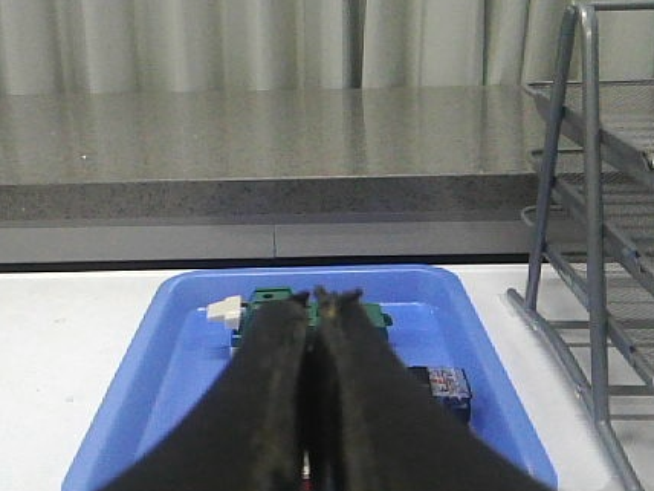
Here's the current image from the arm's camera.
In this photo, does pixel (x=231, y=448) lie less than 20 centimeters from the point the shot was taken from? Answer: yes
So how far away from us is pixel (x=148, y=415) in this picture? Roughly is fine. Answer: Relative to the camera, pixel (x=148, y=415) sits at a depth of 52 centimeters.
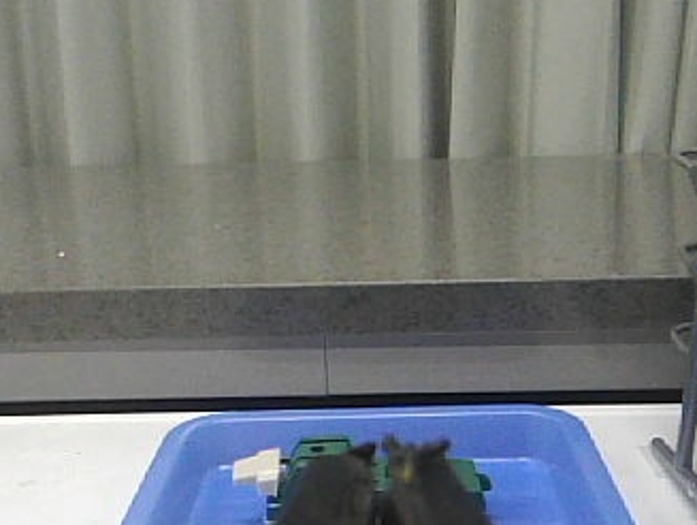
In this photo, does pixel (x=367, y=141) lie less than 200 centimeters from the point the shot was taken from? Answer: yes
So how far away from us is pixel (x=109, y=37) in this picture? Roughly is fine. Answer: Relative to the camera, pixel (x=109, y=37) sits at a depth of 133 centimeters.
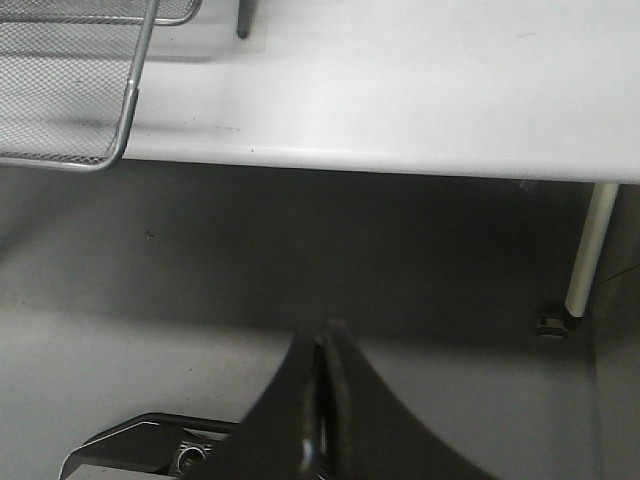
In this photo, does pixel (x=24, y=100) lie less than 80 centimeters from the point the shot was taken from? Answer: yes
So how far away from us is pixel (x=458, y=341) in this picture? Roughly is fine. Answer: Relative to the camera, pixel (x=458, y=341) sits at a depth of 106 centimeters.
